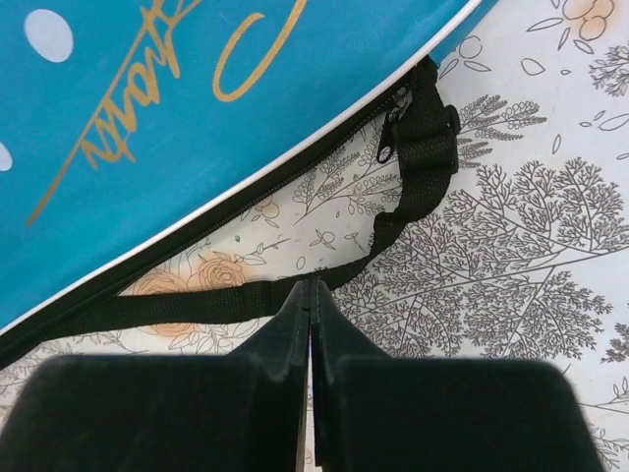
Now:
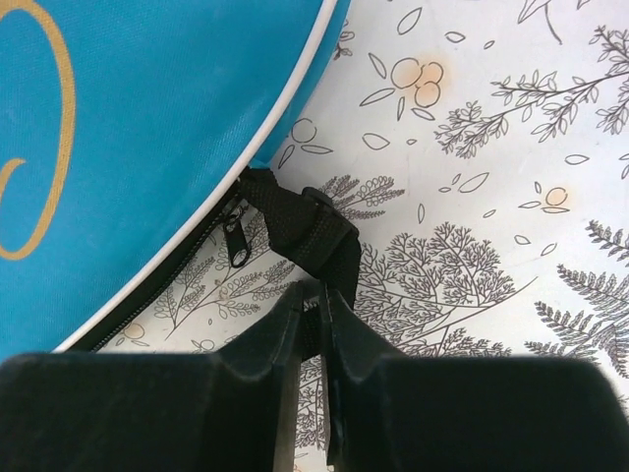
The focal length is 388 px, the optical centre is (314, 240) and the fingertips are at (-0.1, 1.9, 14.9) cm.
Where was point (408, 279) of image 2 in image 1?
[527, 209]
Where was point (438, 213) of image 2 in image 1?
[573, 147]
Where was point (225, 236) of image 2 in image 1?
[383, 126]
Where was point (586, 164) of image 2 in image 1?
out of view
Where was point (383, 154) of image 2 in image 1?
[536, 81]
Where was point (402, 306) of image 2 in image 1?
[515, 235]
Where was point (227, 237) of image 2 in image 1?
[384, 127]
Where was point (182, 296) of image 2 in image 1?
[321, 185]
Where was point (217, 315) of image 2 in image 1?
[346, 209]
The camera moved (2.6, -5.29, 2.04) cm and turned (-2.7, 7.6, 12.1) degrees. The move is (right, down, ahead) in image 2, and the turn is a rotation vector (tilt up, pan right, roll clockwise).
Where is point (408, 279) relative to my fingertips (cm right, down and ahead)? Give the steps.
Same point in image 1: (527, 209)
Lens distortion: small
With the camera's turn undone = (527, 209) rotated by (2.7, -7.6, -12.1) degrees = (454, 156)
Disparity in y = 156 - 279 = -123 px
Pixels from centre = 156 - 240 = -84 px
Depth = (focal length * move down - pixels from centre * move ahead) / disparity = (388 * (-5.29) - (-84) * 2.04) / (-123) = (-2052.52 - (-171.36)) / (-123) = -1881.16 / (-123) = 15.3 cm
Right of the camera = (x - centre x) * depth / focal length = (408 - 314) * 15.3 / 388 = 3.7 cm
Down from the camera = (y - centre y) * depth / focal length = (279 - 240) * 15.3 / 388 = 1.5 cm
From the fingertips = (right, down, depth) - fingertips = (3.7, 1.5, 15.3) - (-0.1, 1.9, 14.9) = (3.8, -0.4, 0.4) cm
Would the fingertips close on that exact spot? maybe
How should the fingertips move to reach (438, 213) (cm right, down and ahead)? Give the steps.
Same point in image 1: (573, 147)
Lens distortion: small
With the camera's turn undone = (573, 147) rotated by (2.7, -7.6, -12.1) degrees = (483, 91)
Disparity in y = 91 - 213 = -122 px
Pixels from centre = 91 - 240 = -149 px
Depth = (focal length * move down - pixels from centre * move ahead) / disparity = (388 * (-5.29) - (-149) * 2.04) / (-122) = (-2052.52 - (-303.96)) / (-122) = -1748.56 / (-122) = 14.3 cm
Right of the camera = (x - centre x) * depth / focal length = (438 - 314) * 14.3 / 388 = 4.6 cm
Down from the camera = (y - centre y) * depth / focal length = (213 - 240) * 14.3 / 388 = -1.0 cm
From the fingertips = (right, down, depth) - fingertips = (4.6, -1.0, 14.3) - (-0.1, 1.9, 14.9) = (4.7, -2.9, -0.6) cm
Would the fingertips close on that exact spot? no
